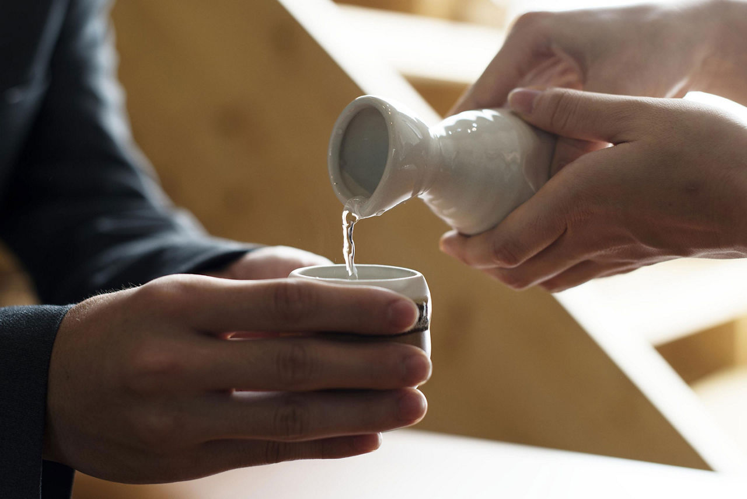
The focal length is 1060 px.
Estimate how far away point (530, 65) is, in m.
0.487
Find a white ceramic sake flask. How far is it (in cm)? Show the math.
Position in the image: (437, 162)
Endpoints: (330, 153), (547, 171)
Size in the image = √((547 - 330)² + (171 - 153)²) = 218 px
Physical size ≈ 8.5 cm
Distance = focal length · physical size / size in the image = 1060 · 8.5 / 218 = 41.3 cm
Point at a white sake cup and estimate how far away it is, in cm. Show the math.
Position in the image: (388, 282)
Endpoints: (297, 269), (429, 318)
Size in the image = √((429 - 297)² + (318 - 269)²) = 141 px
Physical size ≈ 4.9 cm
Distance = focal length · physical size / size in the image = 1060 · 4.9 / 141 = 36.8 cm
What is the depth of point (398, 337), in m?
0.354
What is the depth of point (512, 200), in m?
0.437
